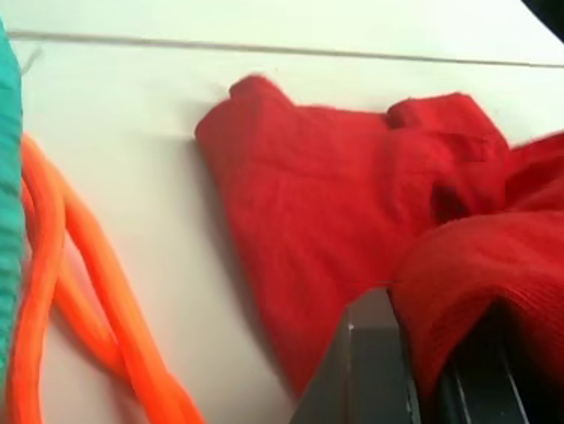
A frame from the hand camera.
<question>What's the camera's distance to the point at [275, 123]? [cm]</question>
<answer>16.1 cm.</answer>
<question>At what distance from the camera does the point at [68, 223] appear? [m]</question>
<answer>0.116 m.</answer>
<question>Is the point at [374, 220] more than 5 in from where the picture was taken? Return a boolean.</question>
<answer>True</answer>
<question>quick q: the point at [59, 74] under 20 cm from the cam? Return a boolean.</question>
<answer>True</answer>
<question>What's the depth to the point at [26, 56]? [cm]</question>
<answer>14.5 cm.</answer>
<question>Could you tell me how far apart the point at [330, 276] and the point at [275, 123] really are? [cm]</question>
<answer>4.7 cm.</answer>
